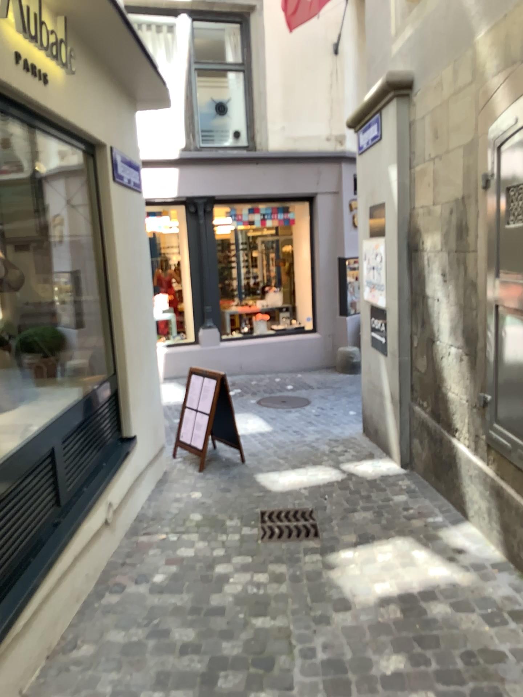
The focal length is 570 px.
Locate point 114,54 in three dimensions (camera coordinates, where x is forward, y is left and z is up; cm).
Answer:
(338, 87, 172)

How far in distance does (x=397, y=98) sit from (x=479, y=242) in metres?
1.85

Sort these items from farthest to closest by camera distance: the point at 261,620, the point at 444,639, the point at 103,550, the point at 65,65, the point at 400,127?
the point at 400,127 > the point at 103,550 > the point at 65,65 > the point at 261,620 > the point at 444,639

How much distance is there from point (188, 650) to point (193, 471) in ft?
8.23

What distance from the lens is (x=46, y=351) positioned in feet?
12.2

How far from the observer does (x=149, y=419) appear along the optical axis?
4516 mm

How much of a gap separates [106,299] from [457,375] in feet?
7.38

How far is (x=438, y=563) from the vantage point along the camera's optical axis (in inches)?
118

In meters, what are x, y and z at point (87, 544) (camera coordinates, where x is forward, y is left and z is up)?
(2.89, 0.89, -1.00)

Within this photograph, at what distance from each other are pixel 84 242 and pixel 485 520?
2911 millimetres

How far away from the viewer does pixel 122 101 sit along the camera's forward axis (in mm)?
3834

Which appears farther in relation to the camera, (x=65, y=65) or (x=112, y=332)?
(x=112, y=332)

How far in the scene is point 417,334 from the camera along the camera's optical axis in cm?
425

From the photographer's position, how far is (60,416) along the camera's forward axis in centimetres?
272

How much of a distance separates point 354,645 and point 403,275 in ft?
9.33

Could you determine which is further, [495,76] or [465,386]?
[465,386]

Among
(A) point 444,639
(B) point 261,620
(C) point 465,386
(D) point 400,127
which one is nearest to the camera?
(A) point 444,639

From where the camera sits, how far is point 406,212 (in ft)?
14.2

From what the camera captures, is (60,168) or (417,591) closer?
(417,591)

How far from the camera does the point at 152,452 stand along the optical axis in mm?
4539

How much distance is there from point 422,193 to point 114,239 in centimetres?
210

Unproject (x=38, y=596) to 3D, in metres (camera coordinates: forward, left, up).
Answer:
(2.31, 0.90, -1.00)

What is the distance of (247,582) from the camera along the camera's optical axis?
294 cm
